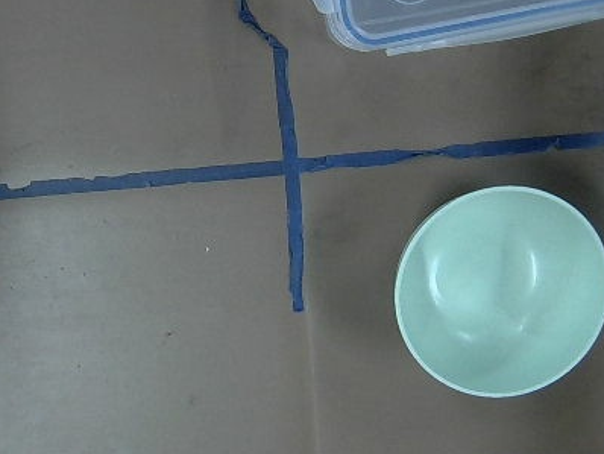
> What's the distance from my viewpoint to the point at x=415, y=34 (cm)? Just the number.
38.8
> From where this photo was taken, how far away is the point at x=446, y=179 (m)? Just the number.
0.485
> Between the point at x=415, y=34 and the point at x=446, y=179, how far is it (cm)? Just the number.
12.7
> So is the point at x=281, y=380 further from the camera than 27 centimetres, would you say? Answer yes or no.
yes
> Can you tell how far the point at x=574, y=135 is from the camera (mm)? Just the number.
485
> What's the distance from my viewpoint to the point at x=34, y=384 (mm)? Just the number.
485
